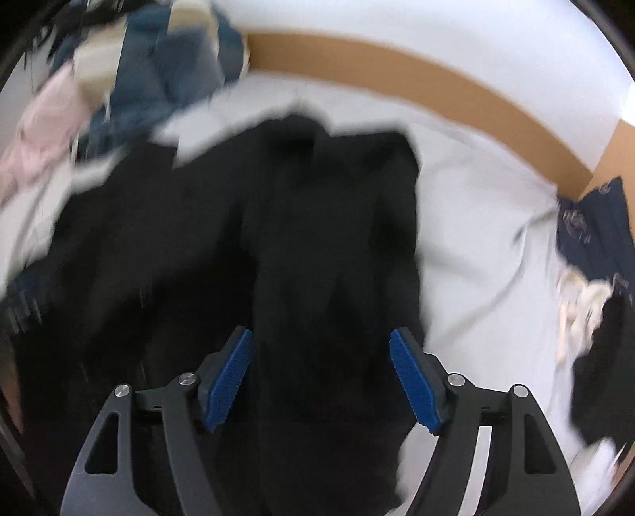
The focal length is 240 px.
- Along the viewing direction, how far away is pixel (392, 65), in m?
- 0.613 m from the camera.
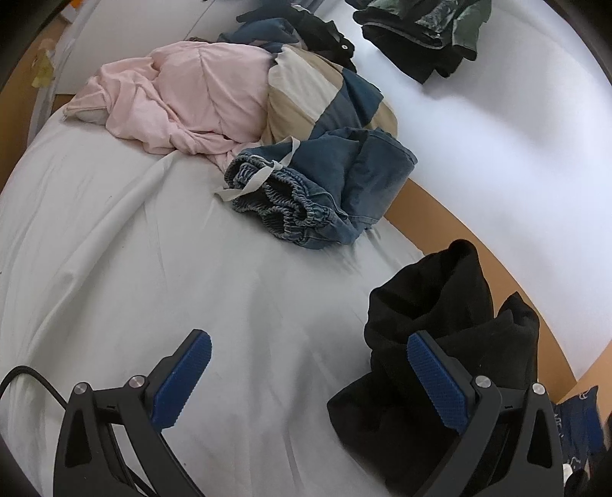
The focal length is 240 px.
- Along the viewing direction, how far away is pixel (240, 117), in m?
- 0.414 m from the camera.
